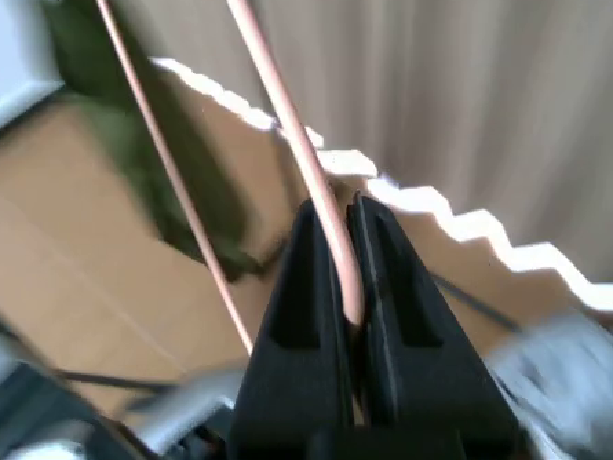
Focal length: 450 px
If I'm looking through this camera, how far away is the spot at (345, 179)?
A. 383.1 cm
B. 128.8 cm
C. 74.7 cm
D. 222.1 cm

B.

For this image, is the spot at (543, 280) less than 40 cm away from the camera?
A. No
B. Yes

A.

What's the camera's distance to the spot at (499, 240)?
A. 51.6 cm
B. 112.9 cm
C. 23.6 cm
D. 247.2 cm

B.

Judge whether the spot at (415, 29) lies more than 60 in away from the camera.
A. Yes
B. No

B.

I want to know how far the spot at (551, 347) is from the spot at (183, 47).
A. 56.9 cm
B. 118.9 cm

B.

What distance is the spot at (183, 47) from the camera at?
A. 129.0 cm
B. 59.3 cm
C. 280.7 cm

A.

